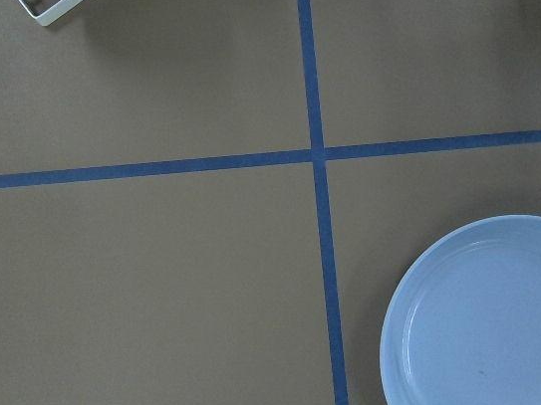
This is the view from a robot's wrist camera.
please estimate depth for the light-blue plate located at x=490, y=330 about 34.8 cm
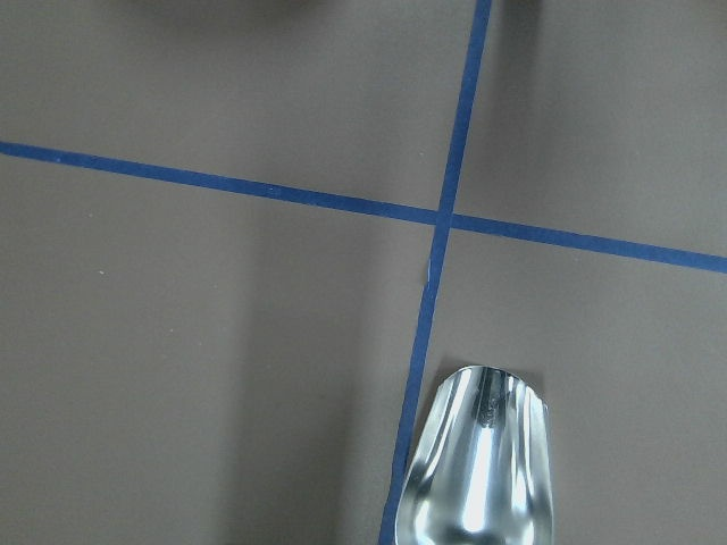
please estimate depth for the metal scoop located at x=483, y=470 about 34.9 cm
